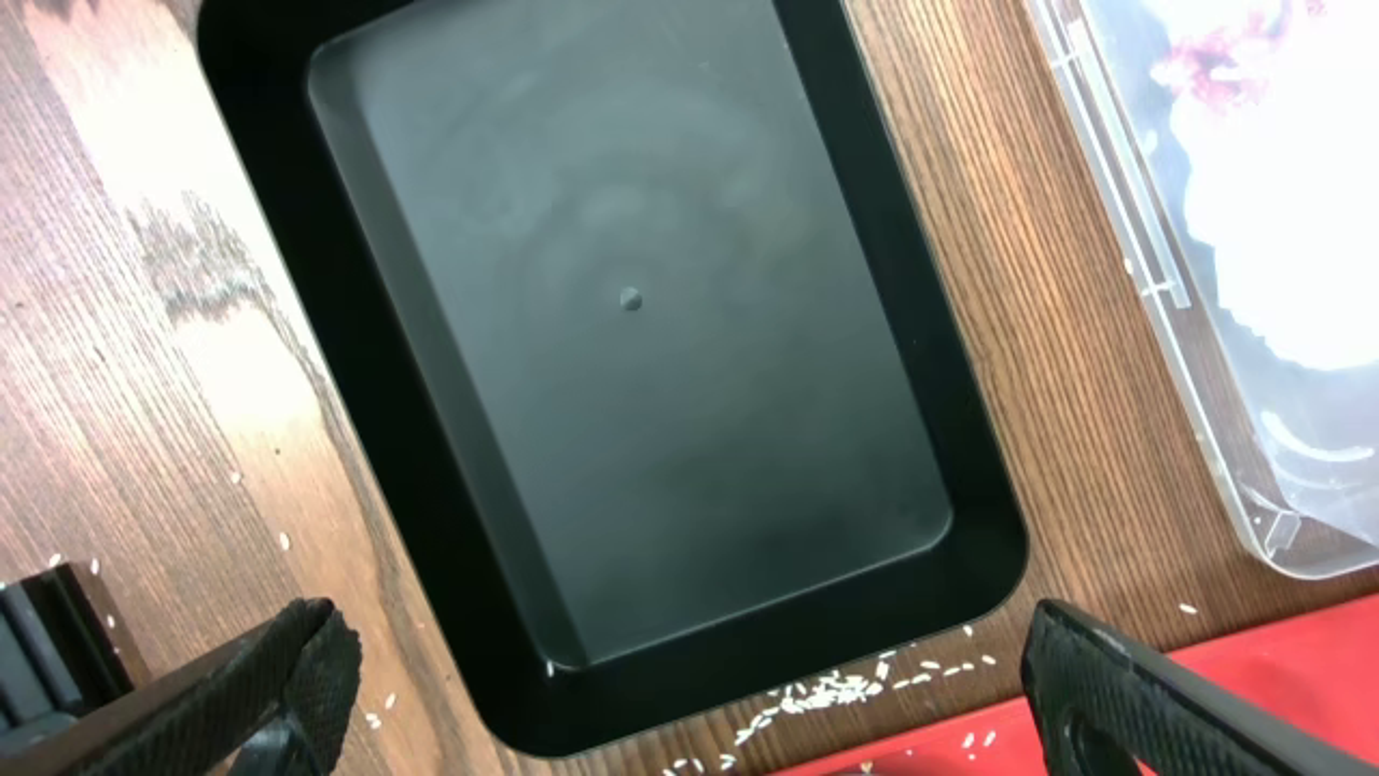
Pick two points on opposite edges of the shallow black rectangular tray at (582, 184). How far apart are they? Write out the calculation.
Actual size ≈ 19.3 cm
Edges: (346, 397), (908, 197)
Apparent size = √((908 - 346)² + (397 - 197)²) = 597 px
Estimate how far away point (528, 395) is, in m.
0.261
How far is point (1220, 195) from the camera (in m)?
0.233
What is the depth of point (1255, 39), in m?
0.223
